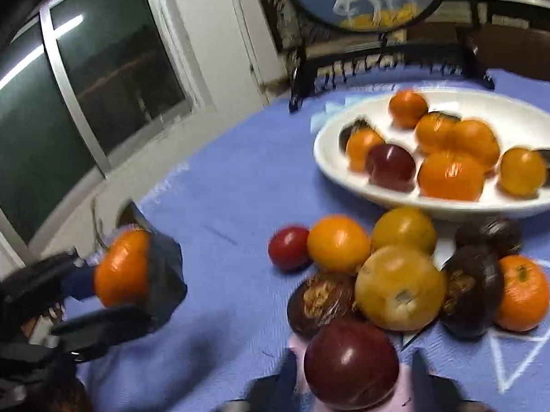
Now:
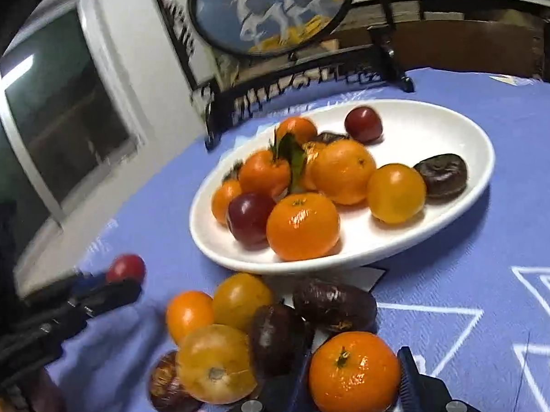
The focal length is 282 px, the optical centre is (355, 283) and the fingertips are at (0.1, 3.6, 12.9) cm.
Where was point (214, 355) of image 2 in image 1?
[414, 276]
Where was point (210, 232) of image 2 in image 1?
[341, 170]
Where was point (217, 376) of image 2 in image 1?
[404, 299]
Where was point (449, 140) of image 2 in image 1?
out of view
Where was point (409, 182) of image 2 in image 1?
[535, 164]
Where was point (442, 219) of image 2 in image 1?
out of view
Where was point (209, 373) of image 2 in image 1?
[398, 295]
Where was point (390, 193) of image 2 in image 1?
[519, 169]
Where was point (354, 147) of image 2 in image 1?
[483, 126]
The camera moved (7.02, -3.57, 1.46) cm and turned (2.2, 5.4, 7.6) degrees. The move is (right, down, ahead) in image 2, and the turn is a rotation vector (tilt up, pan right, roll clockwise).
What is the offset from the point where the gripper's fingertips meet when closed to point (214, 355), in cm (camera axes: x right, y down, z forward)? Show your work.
Same point in image 1: (414, 276)
Lens distortion: too large to triangulate
Estimated depth ≈ 11.3 cm
Right of the camera ≈ -6.4 cm
Down from the camera ≈ 3.3 cm
From the fingertips = (right, down, depth) − fingertips = (-6.4, 3.3, 11.3) − (0.1, 3.6, 12.9) = (-6.5, -0.3, -1.6) cm
Would the fingertips close on that exact spot? no
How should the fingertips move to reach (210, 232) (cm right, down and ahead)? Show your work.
Same point in image 1: (341, 170)
Lens distortion: too large to triangulate
Estimated depth ≈ 20.0 cm
Right of the camera ≈ -11.5 cm
Down from the camera ≈ -4.1 cm
From the fingertips = (right, down, depth) − fingertips = (-11.5, -4.1, 20.0) − (0.1, 3.6, 12.9) = (-11.6, -7.7, 7.1) cm
Would the fingertips close on that exact spot? no
